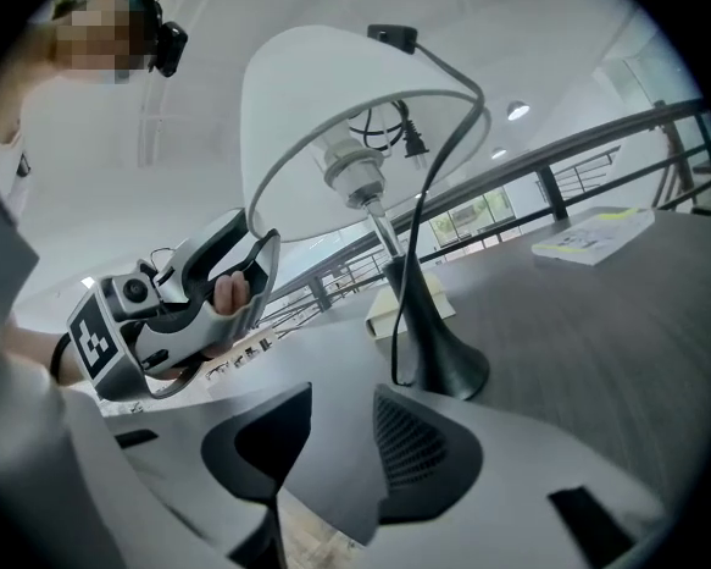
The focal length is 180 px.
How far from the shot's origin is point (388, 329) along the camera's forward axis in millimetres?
331

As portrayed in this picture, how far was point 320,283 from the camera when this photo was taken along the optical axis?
1.35m

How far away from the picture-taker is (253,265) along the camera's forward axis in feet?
0.44

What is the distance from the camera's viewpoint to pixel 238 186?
2.90m

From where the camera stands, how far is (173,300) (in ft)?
0.39

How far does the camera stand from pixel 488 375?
150mm

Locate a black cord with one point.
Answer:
[414,144]
